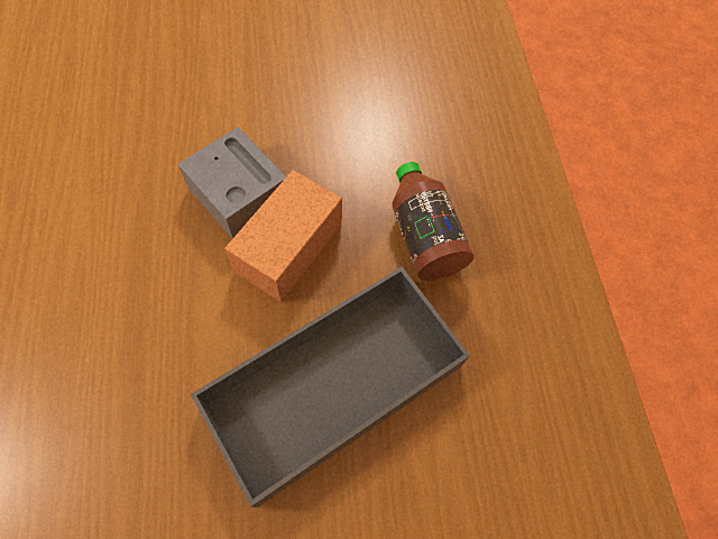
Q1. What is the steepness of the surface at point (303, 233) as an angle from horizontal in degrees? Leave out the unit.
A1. 1

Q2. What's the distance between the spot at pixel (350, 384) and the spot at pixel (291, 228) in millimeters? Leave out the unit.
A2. 185

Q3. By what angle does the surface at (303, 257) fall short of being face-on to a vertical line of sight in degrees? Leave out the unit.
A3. 89

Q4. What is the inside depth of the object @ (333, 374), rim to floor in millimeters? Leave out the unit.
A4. 43

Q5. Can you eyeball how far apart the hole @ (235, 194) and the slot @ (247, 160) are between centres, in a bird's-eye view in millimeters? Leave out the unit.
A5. 50

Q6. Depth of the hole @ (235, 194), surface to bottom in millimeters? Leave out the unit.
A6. 5

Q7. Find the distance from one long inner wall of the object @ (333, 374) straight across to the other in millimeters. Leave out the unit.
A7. 114

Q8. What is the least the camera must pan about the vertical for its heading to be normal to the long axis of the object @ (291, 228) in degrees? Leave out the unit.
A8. 57

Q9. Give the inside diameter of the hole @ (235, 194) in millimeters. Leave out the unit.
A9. 23

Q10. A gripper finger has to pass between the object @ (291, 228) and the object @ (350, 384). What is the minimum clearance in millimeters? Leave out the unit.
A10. 54

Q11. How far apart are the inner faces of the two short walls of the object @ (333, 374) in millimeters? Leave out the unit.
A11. 252

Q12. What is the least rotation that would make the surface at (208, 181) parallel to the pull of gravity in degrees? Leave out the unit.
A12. 90

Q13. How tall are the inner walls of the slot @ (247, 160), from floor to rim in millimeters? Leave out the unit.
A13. 7

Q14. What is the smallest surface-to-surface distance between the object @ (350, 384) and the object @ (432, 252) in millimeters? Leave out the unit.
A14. 15

